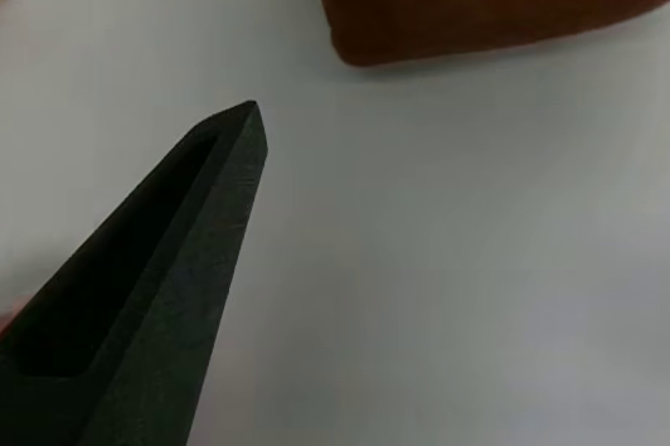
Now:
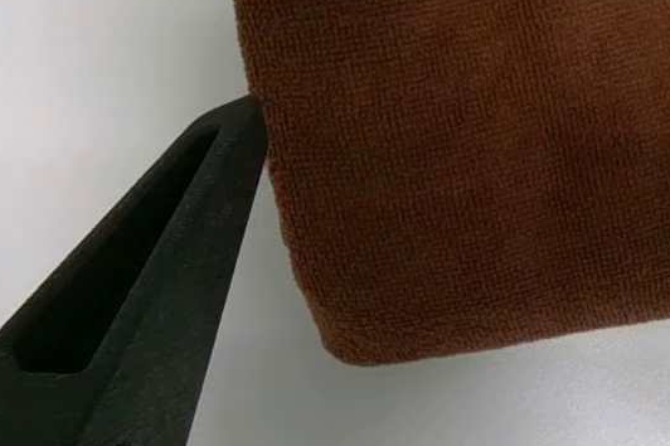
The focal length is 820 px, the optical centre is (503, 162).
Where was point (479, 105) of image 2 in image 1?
out of view
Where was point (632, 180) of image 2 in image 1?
out of view
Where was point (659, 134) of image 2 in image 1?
out of view
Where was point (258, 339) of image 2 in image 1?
[288, 76]
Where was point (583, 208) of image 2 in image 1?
out of view
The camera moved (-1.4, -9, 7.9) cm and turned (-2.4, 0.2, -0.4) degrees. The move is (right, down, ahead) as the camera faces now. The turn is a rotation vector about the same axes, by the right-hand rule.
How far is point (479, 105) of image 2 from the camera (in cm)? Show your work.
Match in image 1: out of view, so can't triangulate
Depth by eye: about 16.2 cm
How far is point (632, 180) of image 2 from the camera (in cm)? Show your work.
Match in image 1: out of view, so can't triangulate
Depth by eye: about 16.7 cm
